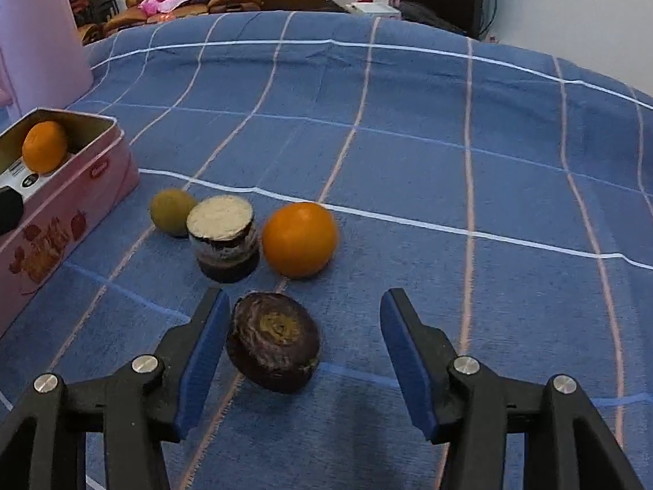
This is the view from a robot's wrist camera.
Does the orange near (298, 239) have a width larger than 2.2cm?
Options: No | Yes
Yes
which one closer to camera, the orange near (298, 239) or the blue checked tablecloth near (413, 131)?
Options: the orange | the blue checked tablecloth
the orange
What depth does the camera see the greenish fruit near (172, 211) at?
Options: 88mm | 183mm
183mm
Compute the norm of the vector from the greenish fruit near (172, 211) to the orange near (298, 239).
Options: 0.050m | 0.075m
0.075m
